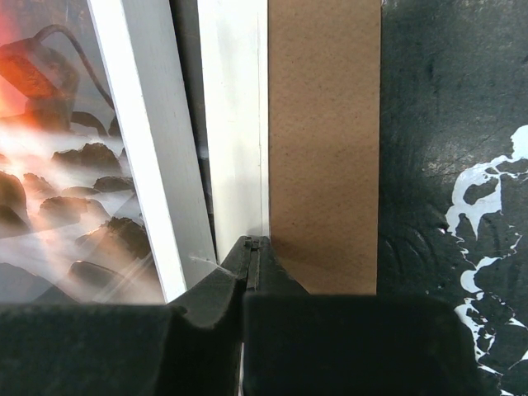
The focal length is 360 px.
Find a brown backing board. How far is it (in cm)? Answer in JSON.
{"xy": [322, 32], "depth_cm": 11.4}
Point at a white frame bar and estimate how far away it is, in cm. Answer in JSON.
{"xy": [133, 22], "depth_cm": 11.5}
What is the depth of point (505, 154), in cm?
11.2
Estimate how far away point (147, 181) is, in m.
0.134
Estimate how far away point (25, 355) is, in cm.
3.1
